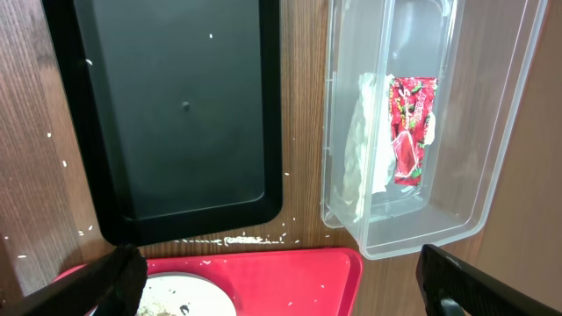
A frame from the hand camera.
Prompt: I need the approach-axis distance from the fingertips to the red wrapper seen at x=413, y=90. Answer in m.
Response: about 0.267 m

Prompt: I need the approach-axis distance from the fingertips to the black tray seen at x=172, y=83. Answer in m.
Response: about 0.220 m

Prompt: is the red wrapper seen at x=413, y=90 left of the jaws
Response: nope

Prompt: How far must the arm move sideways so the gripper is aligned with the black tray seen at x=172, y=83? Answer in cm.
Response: 11.0 cm left

